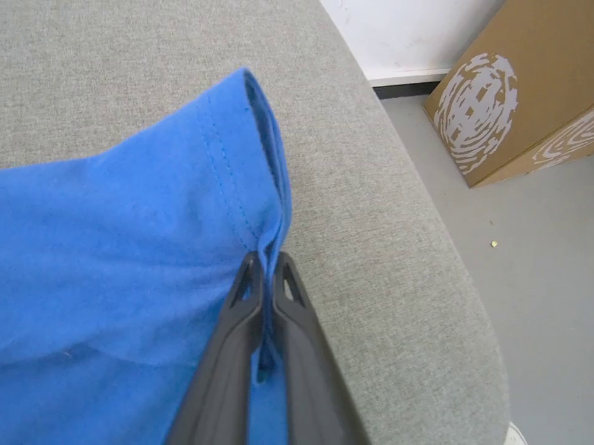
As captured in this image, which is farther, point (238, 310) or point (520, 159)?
point (520, 159)

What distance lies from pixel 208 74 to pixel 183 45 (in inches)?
1.28

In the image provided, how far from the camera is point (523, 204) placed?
2.359 ft

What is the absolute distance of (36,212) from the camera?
11.4 cm

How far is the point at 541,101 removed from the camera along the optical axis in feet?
1.749

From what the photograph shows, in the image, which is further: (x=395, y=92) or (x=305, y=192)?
(x=395, y=92)

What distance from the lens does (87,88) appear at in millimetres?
174

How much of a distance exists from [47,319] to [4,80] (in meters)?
0.153

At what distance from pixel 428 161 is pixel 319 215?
1.977 ft

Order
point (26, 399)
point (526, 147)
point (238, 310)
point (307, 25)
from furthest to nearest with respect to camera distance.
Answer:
point (526, 147) → point (307, 25) → point (26, 399) → point (238, 310)

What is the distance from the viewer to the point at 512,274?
64.6 cm

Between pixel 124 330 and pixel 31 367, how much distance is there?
44mm

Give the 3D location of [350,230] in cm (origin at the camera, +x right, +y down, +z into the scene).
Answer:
(3.3, 0.5, 19.2)

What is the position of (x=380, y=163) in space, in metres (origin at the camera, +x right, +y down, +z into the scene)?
(0.060, -0.042, 0.224)

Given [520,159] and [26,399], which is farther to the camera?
[520,159]

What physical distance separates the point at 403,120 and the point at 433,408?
683 mm

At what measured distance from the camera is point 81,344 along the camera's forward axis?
0.116 meters

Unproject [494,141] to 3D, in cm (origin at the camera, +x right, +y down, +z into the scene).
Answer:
(38.6, -16.0, 62.6)

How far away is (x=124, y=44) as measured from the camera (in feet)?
0.645

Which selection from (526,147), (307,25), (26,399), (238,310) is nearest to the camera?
(238,310)

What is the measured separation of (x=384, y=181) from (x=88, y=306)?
188mm

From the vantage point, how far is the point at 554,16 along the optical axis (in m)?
0.482

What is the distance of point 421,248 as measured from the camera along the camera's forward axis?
0.671 ft
